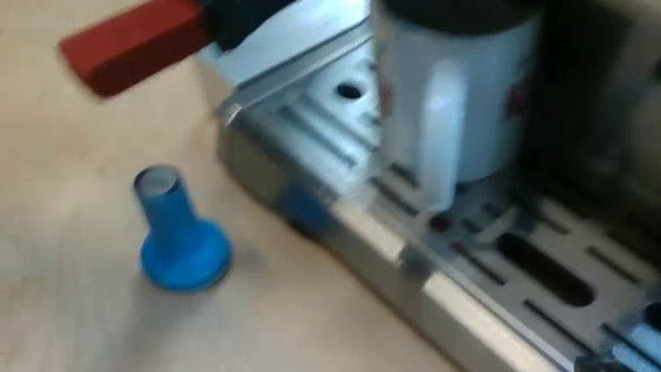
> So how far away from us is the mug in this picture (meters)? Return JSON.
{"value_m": 0.307}
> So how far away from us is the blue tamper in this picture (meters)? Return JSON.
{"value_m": 0.397}
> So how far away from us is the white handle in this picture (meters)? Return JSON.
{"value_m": 0.305}
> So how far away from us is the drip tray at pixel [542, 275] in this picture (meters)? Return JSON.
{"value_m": 0.353}
